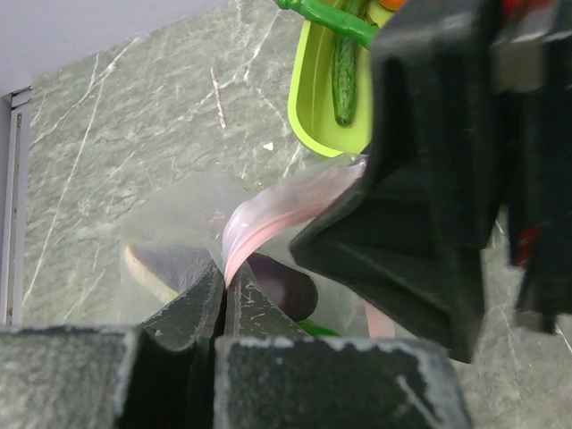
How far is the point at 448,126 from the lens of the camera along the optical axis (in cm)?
7.5

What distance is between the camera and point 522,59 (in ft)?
0.22

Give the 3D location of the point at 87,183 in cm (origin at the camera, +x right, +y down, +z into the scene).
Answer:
(-25.2, -3.9, 46.7)

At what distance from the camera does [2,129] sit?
563 mm

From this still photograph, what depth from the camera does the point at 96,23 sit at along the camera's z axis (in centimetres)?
53.2

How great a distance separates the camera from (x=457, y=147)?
0.08 meters

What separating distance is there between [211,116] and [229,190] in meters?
0.12

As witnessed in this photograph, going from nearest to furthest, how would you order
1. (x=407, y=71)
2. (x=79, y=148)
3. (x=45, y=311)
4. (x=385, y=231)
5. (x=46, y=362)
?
(x=46, y=362)
(x=407, y=71)
(x=385, y=231)
(x=45, y=311)
(x=79, y=148)

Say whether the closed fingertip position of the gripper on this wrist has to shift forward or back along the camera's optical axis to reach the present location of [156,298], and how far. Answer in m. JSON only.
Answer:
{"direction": "forward", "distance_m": 0.237}

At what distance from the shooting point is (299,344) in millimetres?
34

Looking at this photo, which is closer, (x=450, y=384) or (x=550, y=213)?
(x=450, y=384)

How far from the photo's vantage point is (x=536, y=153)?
0.08 m

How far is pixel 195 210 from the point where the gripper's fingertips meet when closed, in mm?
282

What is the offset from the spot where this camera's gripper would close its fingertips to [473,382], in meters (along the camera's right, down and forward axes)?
(0.171, 0.117, 0.177)

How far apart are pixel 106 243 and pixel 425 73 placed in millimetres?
430

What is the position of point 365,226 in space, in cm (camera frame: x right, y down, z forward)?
(2.5, 0.4, 12.7)

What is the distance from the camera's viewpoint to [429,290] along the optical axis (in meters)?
0.12

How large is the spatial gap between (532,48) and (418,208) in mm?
52

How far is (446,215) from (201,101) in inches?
17.71

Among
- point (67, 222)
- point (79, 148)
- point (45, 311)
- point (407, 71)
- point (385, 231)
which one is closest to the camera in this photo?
point (407, 71)

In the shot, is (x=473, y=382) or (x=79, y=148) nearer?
(x=473, y=382)

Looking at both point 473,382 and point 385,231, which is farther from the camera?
point 473,382

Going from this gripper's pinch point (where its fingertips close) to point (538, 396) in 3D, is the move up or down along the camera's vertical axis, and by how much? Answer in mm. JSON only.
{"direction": "down", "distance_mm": 122}

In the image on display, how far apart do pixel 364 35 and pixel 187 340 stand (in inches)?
15.53

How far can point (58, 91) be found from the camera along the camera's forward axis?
1.789 feet

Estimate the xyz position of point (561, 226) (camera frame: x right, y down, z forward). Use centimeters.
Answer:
(5.8, 0.3, 8.8)

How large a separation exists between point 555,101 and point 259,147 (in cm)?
39.1
